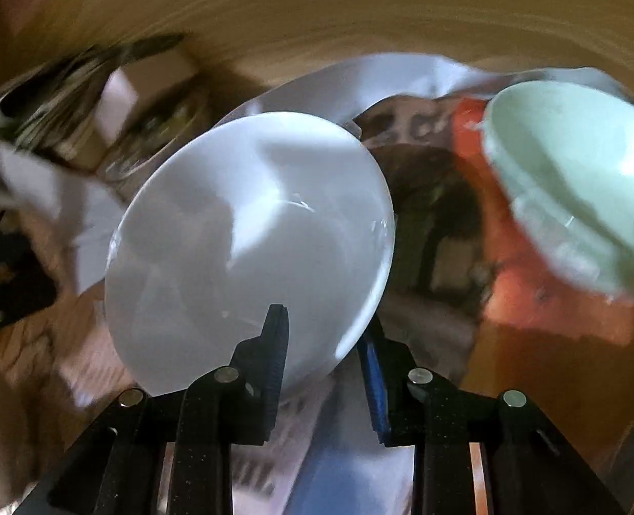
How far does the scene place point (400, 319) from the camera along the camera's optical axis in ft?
0.451

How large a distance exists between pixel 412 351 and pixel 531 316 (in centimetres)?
5.7

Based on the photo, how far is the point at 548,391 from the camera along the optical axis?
97mm

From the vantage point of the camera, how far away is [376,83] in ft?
0.643

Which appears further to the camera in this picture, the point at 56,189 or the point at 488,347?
the point at 56,189

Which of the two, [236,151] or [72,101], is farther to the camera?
[72,101]

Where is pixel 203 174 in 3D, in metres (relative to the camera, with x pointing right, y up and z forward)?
(-0.066, 0.047, 0.170)

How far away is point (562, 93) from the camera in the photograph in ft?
0.414

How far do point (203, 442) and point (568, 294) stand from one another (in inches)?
6.04

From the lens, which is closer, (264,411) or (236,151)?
(264,411)

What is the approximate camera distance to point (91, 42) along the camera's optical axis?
21.2 cm

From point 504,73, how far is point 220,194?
0.651ft

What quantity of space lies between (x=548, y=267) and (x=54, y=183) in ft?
1.257

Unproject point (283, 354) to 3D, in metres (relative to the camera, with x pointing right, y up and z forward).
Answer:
(-0.010, -0.029, 0.091)

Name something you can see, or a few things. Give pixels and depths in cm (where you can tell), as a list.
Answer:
- white bowl [251,228]: 17.7 cm
- pale green bowl [604,187]

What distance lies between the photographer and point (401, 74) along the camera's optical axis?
186 millimetres

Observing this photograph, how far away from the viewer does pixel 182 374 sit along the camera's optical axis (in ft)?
0.439

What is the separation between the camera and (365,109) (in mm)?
210
